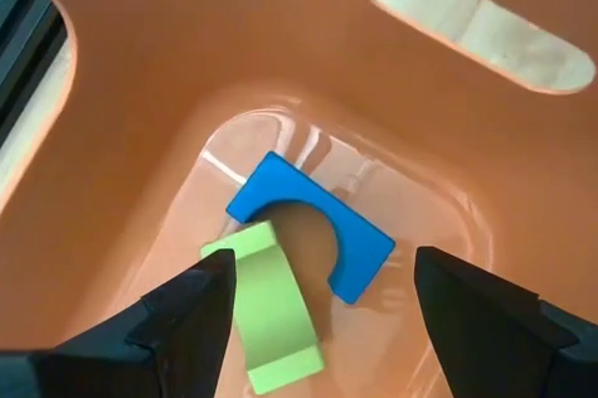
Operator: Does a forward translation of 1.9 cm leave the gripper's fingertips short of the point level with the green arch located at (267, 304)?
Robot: yes
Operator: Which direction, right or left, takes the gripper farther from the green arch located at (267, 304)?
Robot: right
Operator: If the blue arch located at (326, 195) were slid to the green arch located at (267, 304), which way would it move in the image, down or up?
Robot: down
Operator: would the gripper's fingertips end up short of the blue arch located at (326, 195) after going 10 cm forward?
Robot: no
